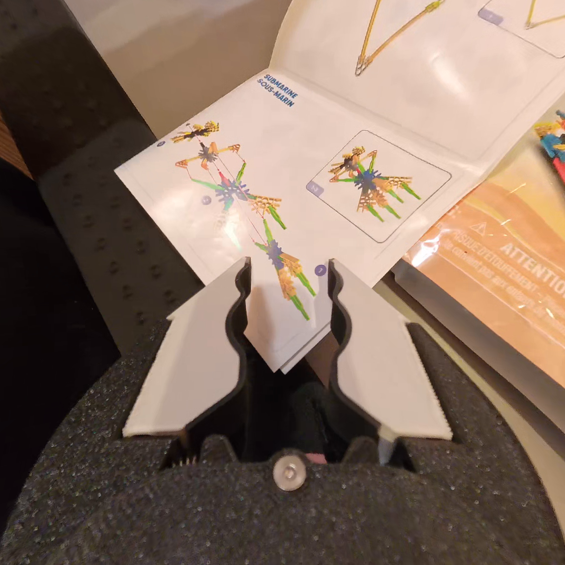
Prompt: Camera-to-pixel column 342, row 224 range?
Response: ~17.1cm.

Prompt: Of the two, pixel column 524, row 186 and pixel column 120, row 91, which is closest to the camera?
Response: Pixel column 524, row 186.

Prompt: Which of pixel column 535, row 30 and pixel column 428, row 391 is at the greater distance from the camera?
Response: Pixel column 535, row 30.

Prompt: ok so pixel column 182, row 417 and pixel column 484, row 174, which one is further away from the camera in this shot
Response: Pixel column 484, row 174.

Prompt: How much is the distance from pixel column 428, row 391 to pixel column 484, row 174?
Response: ~13.3cm.

